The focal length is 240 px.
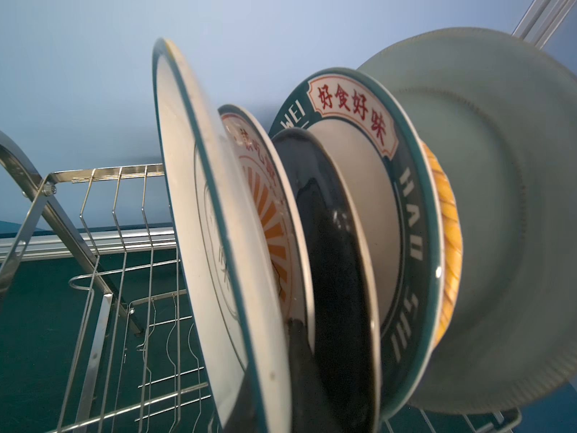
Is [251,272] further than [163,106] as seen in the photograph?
No

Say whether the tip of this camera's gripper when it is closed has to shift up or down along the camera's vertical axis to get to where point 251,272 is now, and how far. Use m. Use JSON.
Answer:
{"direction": "up", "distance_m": 0.030}

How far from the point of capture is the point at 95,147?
1.173ft

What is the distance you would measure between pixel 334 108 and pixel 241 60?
244mm

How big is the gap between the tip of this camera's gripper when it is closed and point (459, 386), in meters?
0.10

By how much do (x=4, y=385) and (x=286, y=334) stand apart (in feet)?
1.81

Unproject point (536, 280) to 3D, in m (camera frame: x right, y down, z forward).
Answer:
(0.105, 0.025, 0.114)

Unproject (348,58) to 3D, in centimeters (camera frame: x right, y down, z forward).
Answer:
(9.1, -22.5, 36.4)

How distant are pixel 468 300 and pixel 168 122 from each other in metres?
0.20

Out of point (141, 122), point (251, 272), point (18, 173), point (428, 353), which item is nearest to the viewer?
point (251, 272)

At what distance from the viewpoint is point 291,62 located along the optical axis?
0.35 m

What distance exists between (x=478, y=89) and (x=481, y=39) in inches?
0.89

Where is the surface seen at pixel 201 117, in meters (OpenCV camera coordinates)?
(-0.026, -0.028, 0.069)

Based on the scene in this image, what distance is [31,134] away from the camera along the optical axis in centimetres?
32.0

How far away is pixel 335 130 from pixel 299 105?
4.3cm

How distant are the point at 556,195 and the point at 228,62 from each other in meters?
0.35

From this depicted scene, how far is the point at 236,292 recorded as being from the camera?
0.06 metres

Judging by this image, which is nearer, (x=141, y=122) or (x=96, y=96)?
(x=96, y=96)

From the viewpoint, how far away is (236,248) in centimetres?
6.2

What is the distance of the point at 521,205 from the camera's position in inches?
4.71

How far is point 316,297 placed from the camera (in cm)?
9.7

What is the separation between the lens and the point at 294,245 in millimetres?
93

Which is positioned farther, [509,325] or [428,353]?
[509,325]

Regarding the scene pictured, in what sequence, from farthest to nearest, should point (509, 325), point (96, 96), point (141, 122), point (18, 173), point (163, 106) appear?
point (141, 122), point (96, 96), point (18, 173), point (163, 106), point (509, 325)

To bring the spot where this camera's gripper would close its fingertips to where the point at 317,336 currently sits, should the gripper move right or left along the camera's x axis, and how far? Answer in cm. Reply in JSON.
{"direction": "right", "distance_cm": 1.9}

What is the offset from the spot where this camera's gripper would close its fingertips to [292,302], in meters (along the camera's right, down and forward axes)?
(0.010, -0.010, 0.008)

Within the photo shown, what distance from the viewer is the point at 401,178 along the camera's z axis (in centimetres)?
10.7
